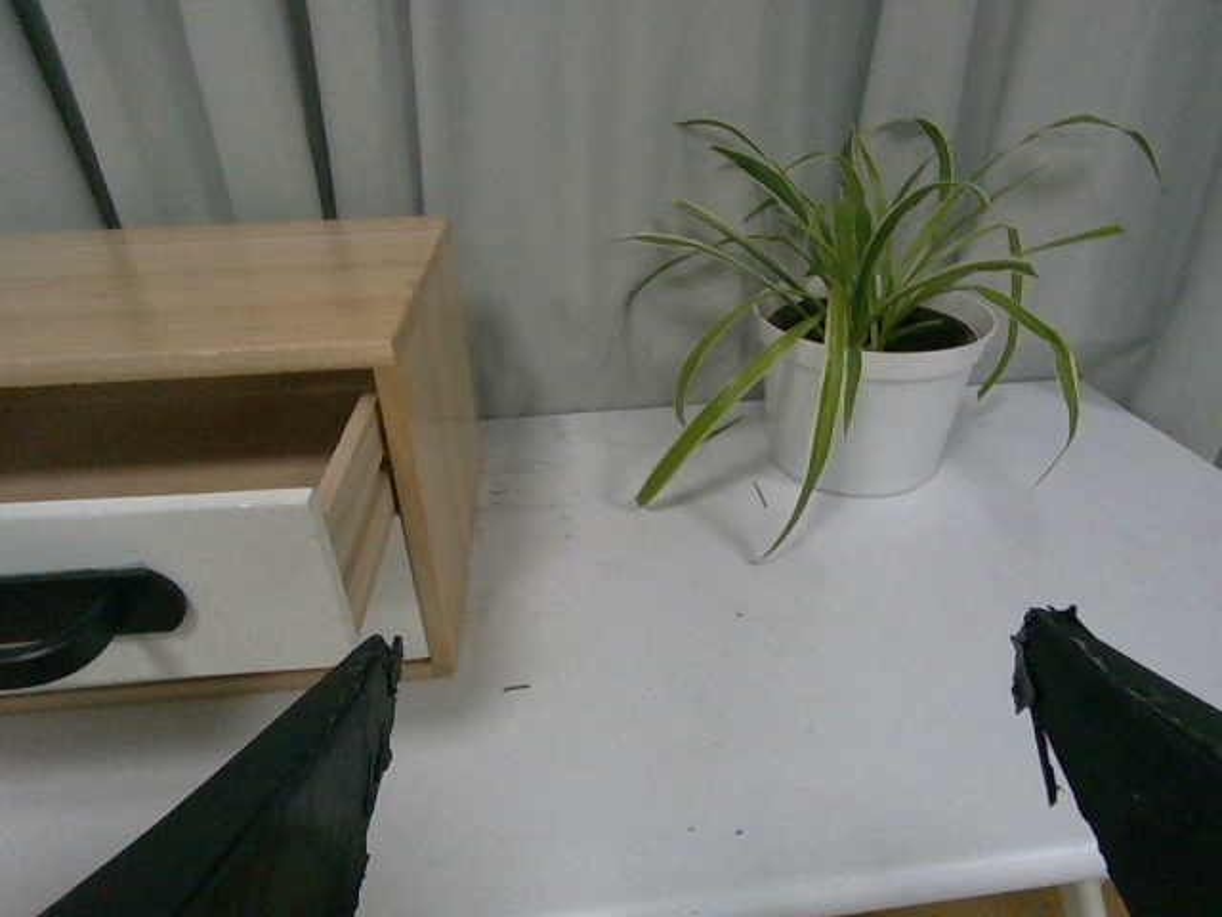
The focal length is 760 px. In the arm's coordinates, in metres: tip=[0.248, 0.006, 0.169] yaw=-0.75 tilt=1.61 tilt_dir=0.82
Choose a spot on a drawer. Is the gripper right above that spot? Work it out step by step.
Drawer: at (210, 564)
Where the gripper would land: below the picture
Error right in the picture ≈ -0.152 m
Error up in the picture ≈ 0.143 m
Picture right, in the arm's axes = (cos(yaw), sin(yaw)) = (cos(-0.75), sin(-0.75)) = (0.732, -0.682)
Picture up, in the arm's axes = (-sin(yaw), cos(yaw)) = (0.682, 0.732)
Move = error right · picture right + error up · picture up = -0.152 · (0.732, -0.682) + 0.143 · (0.682, 0.732) = (-0.014, 0.208) m
Goal = tip + move = (0.248, 0.006) + (-0.014, 0.208) = (0.234, 0.214) m
Distance to move = √((-0.014)² + 0.208²) = 0.208 m
Lined up (within 0.02 m)? 0.208 ≥ 0.02, so no
